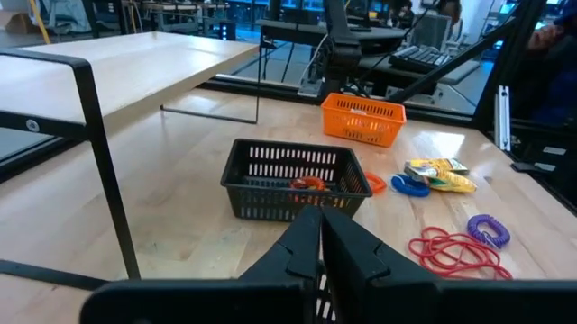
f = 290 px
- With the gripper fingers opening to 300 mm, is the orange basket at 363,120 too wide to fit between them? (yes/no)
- No
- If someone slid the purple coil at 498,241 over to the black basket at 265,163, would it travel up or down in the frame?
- Up
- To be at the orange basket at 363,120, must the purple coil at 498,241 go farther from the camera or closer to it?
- Farther
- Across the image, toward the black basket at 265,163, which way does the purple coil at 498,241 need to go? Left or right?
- Left
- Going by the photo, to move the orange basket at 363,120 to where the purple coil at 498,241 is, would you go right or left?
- Right
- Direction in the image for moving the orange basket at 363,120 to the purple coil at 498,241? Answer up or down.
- Down
